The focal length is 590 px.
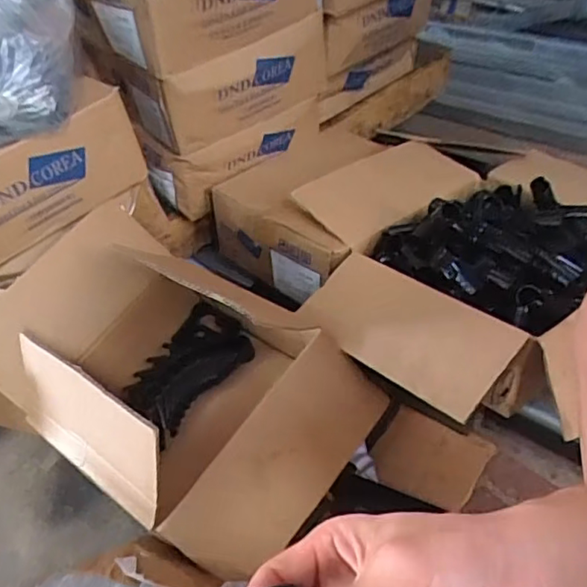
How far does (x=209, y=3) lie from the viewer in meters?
0.893

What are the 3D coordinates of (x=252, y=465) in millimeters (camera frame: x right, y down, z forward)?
(-48, 201, 679)

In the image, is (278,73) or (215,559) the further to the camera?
(278,73)

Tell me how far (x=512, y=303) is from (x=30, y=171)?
65.6 centimetres

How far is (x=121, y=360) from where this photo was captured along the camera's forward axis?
2.920 ft

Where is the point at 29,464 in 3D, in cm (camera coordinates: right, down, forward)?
(-41.7, 26.9, 89.7)

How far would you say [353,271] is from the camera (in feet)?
2.674

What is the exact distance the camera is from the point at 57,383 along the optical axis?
69.9 cm

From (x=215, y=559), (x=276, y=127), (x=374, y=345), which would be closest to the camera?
(x=215, y=559)

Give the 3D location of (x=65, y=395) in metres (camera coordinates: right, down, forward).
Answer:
(-0.276, 0.124, 0.692)

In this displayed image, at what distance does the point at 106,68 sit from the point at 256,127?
0.988 ft

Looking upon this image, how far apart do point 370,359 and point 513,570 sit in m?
0.461

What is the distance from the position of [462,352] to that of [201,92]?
0.562m

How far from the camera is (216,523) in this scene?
652mm

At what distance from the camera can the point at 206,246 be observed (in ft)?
3.707

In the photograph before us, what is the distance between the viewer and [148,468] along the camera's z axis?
2.013 feet

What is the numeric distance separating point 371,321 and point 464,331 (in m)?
0.113

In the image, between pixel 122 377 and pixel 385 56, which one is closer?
pixel 122 377

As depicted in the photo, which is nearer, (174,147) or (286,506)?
(286,506)

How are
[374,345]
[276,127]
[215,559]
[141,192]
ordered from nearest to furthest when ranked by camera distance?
[215,559]
[374,345]
[141,192]
[276,127]

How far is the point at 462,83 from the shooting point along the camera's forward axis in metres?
1.781

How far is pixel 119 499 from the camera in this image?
67.1cm

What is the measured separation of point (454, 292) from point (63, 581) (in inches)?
22.78
